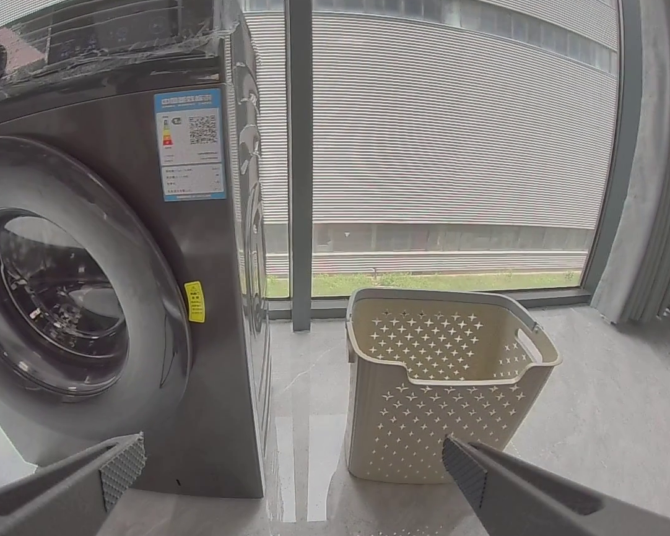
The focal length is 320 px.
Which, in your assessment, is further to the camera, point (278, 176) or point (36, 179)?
point (278, 176)

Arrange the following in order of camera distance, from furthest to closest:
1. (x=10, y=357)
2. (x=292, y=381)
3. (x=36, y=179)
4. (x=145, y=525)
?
(x=292, y=381) → (x=145, y=525) → (x=10, y=357) → (x=36, y=179)

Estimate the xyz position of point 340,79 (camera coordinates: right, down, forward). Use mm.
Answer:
(32, -585, 922)

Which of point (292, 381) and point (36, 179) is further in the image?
point (292, 381)

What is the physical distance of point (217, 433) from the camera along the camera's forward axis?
444 millimetres

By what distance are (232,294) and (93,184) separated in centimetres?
19.9

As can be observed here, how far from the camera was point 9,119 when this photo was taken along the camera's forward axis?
0.743ft

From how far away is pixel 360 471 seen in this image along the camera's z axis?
605 millimetres

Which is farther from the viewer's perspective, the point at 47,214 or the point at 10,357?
the point at 10,357

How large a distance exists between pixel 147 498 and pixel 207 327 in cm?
48.5

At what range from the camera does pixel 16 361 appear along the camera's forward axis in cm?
35.1

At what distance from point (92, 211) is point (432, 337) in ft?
2.296

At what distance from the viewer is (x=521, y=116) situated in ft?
3.519

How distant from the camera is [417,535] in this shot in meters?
0.502

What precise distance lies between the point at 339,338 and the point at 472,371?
0.478 metres

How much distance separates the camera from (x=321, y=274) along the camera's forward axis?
3.959 feet

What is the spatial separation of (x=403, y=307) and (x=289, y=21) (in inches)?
31.65

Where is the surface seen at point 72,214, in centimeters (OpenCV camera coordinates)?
(-29.4, -6.4, 28.7)

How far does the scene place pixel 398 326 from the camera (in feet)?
2.378

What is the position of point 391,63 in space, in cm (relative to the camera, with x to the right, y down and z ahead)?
(19.3, -64.6, 92.7)

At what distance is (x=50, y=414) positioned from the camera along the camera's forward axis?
40.3 cm

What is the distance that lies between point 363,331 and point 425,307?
14.9 cm

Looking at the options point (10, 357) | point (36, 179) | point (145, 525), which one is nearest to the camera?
point (36, 179)
